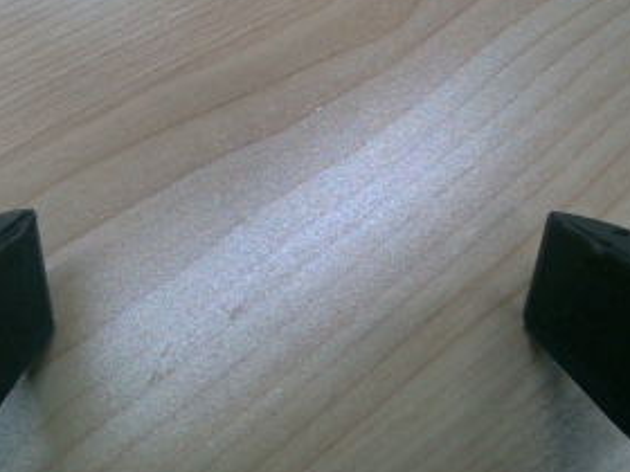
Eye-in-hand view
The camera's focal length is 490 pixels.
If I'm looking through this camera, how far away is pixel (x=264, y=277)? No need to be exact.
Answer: 10 centimeters
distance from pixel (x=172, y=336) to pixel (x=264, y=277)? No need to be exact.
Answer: 2 centimeters
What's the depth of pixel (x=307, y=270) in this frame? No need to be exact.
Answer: 10 centimeters
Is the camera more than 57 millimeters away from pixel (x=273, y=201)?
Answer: yes
